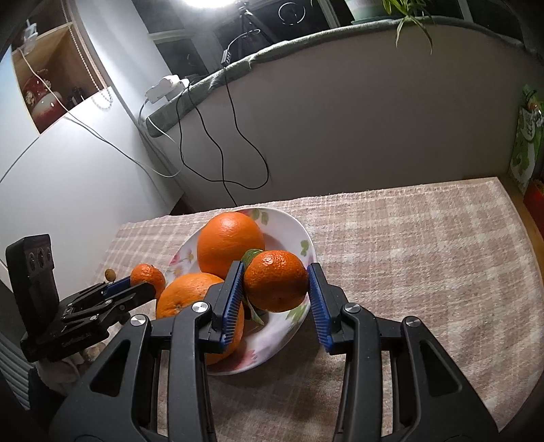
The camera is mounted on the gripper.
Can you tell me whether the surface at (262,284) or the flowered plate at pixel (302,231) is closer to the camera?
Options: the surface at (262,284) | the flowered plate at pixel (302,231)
the surface at (262,284)
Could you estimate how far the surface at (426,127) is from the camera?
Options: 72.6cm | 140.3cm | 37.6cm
37.6cm
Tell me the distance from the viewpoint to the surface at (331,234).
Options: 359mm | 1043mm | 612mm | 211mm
211mm
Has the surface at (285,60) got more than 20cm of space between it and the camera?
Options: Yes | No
Yes
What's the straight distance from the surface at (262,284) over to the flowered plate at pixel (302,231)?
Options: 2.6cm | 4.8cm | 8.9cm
8.9cm
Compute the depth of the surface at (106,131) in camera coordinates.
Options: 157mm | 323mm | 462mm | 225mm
462mm
